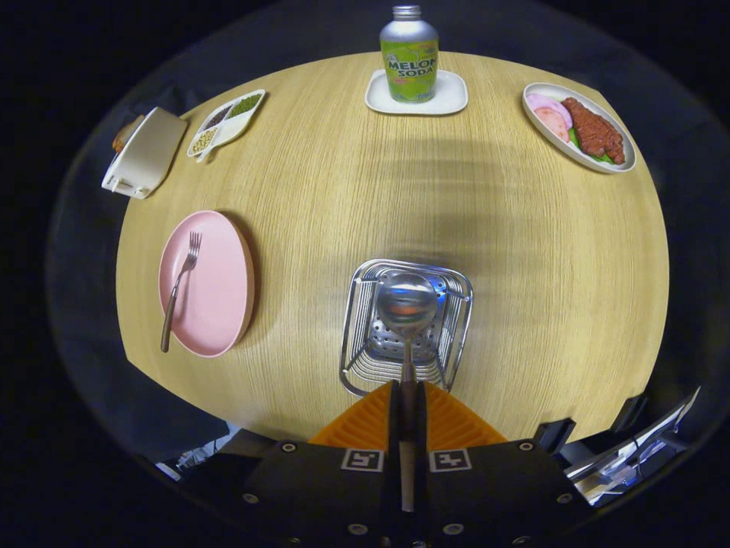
Q: Give a pixel on the white square coaster, and its distance along the optical axis in millimeters. Answer in JSON.
A: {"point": [449, 99], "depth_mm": 235}
Q: Is the round wooden table at (510, 251) in excess of 400 millimetres from the lens? Answer in JSON.
A: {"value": false}
Q: Find the pink plate. Give the pixel, then the depth in millimeters. Answer in JSON.
A: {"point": [221, 304], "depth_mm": 283}
